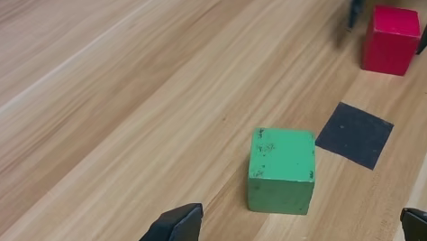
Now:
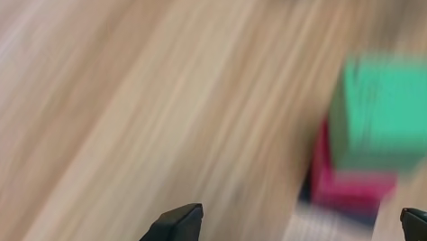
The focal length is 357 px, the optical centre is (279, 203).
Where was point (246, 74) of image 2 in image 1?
[289, 71]
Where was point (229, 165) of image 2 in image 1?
[269, 122]
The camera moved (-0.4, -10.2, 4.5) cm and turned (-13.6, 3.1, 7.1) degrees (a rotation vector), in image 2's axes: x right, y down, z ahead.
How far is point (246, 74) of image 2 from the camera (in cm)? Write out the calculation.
Same point in image 1: (289, 71)
Lens distortion: small
Corrected for the turn = (289, 71) rotated by (13.6, -3.1, -7.1) degrees = (245, -36)
Parallax in y = -36 − 74 = -110 px
Pixels from centre = -36 − 203 = -239 px
Depth = (focal length × move down − pixels from centre × move ahead) / parallax = (357 × (-10.2) − (-239) × 4.5) / (-110) = (-3641.4 − (-1075.5)) / (-110) = -2565.9 / (-110) = 23.3 cm
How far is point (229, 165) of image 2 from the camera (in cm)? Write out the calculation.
Same point in image 1: (269, 122)
Lens distortion: small
Corrected for the turn = (269, 122) rotated by (13.6, -3.1, -7.1) degrees = (231, 29)
Parallax in y = 29 − 165 = -136 px
Pixels from centre = 29 − 203 = -174 px
Depth = (focal length × move down − pixels from centre × move ahead) / parallax = (357 × (-10.2) − (-174) × 4.5) / (-136) = (-3641.4 − (-783)) / (-136) = -2858.4 / (-136) = 21.0 cm
